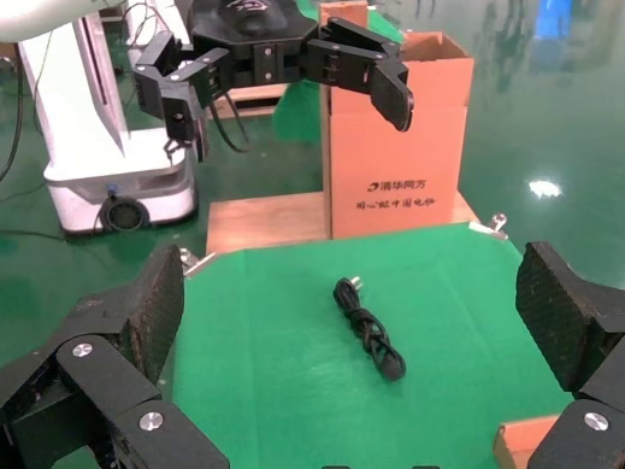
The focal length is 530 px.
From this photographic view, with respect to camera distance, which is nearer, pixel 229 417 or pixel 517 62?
pixel 229 417

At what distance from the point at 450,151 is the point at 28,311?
4.363ft

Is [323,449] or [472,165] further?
[472,165]

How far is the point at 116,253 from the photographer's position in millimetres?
1834

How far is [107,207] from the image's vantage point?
179.9cm

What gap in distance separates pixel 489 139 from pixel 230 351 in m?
1.870

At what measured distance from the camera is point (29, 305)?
5.359 feet

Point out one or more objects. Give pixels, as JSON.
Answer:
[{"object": "power cord", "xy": [370, 329]}]

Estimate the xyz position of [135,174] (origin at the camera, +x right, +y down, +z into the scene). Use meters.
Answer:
(-0.587, -0.200, 1.750)

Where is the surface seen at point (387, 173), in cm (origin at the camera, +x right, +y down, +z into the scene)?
(18.7, -15.4, 131.3)

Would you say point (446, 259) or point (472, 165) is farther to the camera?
point (472, 165)

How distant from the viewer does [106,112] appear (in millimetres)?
1671

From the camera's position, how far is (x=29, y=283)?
1.720 m

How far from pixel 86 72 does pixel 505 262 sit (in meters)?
1.347

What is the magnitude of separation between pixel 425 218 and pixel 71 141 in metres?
1.154

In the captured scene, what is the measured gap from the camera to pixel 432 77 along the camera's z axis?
1.186 meters

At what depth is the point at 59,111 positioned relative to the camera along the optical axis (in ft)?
5.415

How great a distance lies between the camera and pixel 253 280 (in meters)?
0.916
